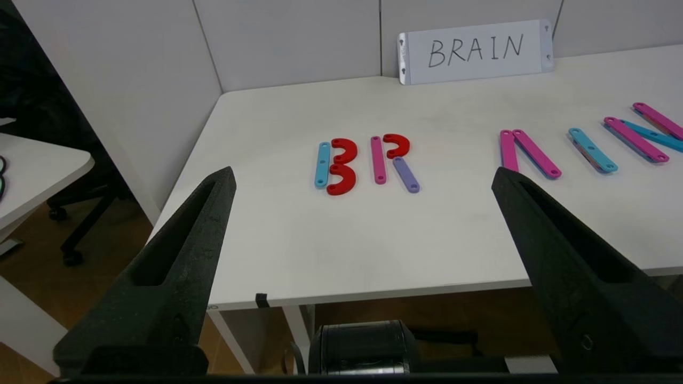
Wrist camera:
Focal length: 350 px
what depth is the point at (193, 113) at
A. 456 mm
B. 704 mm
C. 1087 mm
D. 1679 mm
B. 704 mm
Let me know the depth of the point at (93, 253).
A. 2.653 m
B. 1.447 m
B. 1.447 m
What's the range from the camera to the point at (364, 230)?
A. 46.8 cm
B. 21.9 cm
A. 46.8 cm
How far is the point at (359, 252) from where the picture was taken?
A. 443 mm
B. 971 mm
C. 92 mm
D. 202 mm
A. 443 mm
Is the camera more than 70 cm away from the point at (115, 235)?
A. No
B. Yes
B. Yes
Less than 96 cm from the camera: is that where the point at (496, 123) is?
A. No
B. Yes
B. Yes
